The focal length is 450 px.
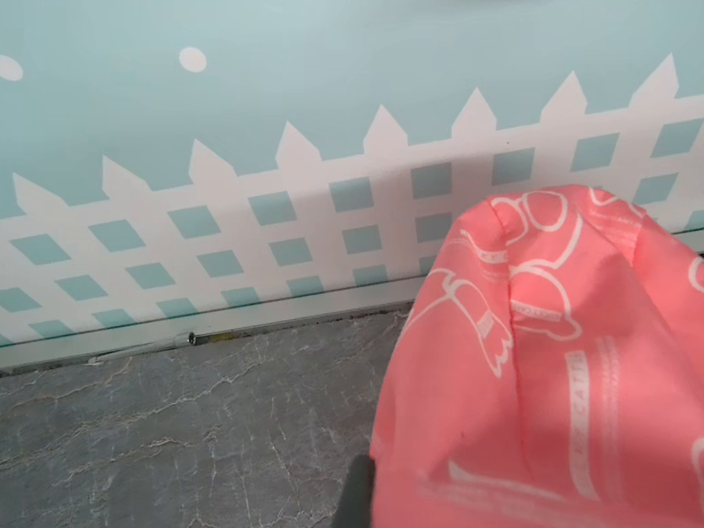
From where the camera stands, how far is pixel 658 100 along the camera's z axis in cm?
28.8

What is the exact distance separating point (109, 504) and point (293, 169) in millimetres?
252

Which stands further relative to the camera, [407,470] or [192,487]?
[192,487]

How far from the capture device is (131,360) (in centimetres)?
39.1

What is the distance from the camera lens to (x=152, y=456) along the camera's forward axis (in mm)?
346

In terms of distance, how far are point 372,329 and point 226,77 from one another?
0.208 metres

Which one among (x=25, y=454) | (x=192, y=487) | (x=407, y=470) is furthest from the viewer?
(x=25, y=454)

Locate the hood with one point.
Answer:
(596,394)

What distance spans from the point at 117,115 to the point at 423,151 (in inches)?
7.42

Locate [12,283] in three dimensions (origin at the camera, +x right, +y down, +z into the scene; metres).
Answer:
(-0.267, 0.013, 0.372)

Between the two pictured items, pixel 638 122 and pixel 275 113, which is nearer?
pixel 275 113

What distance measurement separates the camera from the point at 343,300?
39.5 centimetres

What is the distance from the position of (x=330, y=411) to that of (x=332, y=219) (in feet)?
0.433

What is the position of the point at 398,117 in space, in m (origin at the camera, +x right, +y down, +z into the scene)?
(0.030, -0.087, 0.279)

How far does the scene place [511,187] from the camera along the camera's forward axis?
1.085 ft

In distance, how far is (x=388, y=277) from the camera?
1.310 feet

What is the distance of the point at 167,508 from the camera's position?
326 millimetres

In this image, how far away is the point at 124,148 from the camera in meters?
0.281
